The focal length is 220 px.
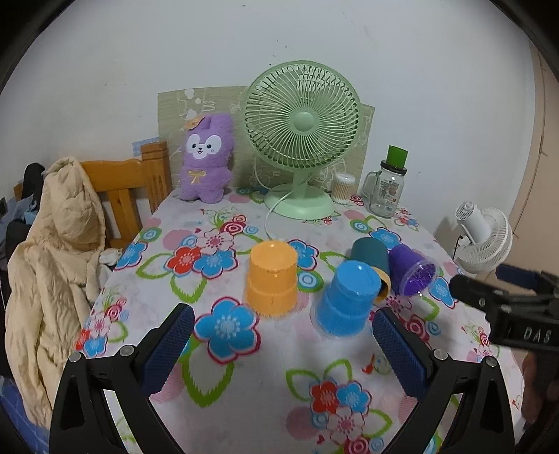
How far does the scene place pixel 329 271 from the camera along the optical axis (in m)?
0.339

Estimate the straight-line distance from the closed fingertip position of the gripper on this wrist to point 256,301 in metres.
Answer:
0.123

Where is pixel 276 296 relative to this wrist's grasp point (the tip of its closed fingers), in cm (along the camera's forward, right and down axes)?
(10.5, -0.5, 2.4)

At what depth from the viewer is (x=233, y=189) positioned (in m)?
0.574

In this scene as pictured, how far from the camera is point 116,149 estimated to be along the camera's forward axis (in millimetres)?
458

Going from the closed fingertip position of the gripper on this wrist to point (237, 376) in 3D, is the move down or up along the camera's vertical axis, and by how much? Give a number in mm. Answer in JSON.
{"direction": "down", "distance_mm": 104}

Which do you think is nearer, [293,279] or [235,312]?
[293,279]

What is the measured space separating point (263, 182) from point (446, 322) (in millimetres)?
552

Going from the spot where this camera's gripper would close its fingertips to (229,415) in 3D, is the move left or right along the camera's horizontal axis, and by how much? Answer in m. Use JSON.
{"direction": "left", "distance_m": 0.050}

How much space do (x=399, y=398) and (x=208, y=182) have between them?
1.736 feet

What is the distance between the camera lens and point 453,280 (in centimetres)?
12.1

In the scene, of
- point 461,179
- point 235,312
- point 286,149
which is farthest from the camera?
point 461,179

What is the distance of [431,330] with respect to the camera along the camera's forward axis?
0.245 meters

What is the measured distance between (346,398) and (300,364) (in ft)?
0.213

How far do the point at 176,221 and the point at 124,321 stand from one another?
253 millimetres

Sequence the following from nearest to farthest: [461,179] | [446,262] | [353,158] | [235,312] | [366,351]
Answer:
[366,351] < [235,312] < [446,262] < [353,158] < [461,179]

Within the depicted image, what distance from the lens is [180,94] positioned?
0.414 meters

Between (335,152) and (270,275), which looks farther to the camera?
(335,152)

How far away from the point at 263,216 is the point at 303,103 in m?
0.250

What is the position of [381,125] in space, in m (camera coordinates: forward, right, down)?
(0.507, 0.290, -0.345)

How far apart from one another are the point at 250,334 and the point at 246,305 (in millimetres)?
46

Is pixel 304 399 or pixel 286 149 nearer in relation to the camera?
pixel 304 399

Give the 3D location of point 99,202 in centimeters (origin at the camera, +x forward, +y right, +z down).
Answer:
(49.9, -59.0, -13.4)

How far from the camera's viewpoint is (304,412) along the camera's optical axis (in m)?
0.165

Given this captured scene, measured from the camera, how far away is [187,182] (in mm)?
462

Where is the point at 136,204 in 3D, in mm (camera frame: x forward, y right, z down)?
(567, -466, -126)

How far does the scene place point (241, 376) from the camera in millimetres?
192
